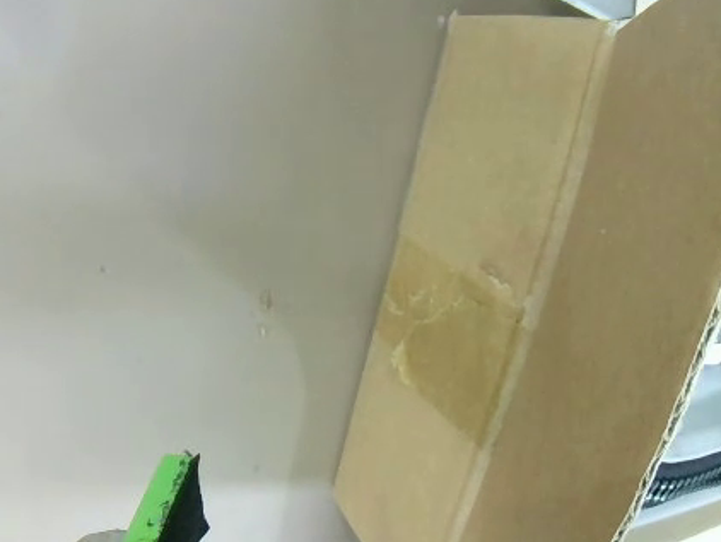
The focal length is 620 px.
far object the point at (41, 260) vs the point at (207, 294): point at (207, 294)
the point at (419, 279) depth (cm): 24
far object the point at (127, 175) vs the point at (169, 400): point at (169, 400)
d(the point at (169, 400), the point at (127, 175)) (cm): 10
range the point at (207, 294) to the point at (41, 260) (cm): 7
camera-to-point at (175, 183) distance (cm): 24
